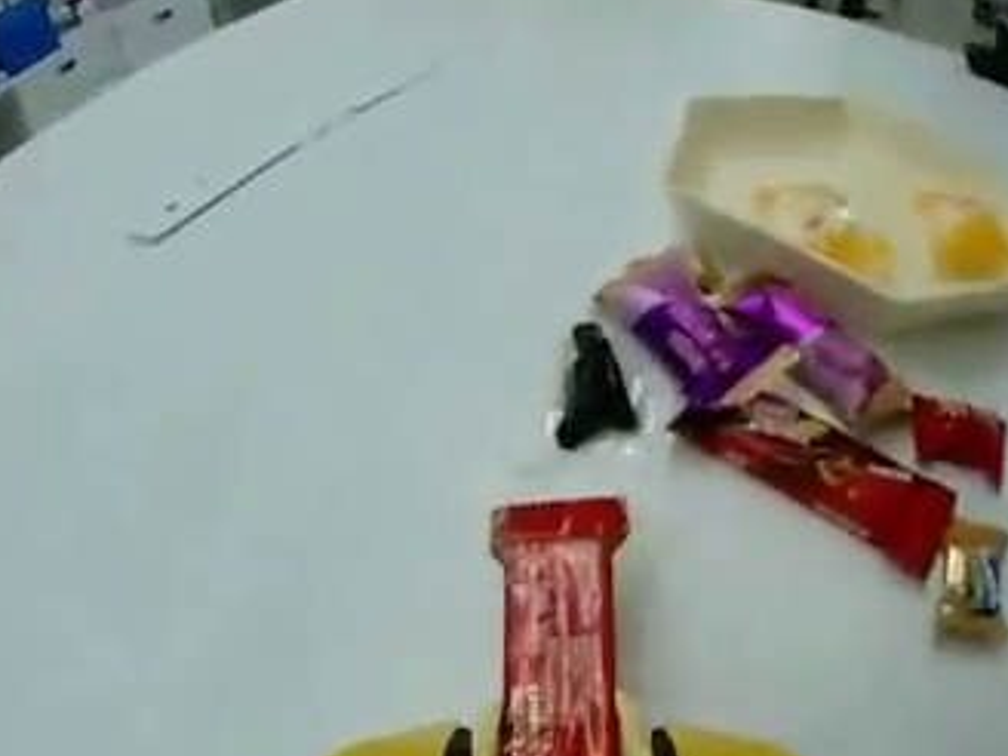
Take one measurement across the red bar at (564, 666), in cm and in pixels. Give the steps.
Physical size ≈ 2.5 cm
Endpoints: (506, 667), (617, 666)
Size in pixels = √((617 - 506)² + (667 - 666)²) = 111 px
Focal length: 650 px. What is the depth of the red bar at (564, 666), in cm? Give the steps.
Distance = focal length · physical size / size in pixels = 650 · 2.5 / 111 = 14.6 cm
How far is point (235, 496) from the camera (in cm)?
21.3
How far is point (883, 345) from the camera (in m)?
0.245
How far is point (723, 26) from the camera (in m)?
0.559
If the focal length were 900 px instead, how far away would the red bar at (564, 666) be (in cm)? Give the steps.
Distance = focal length · physical size / size in pixels = 900 · 2.5 / 111 = 20.3 cm
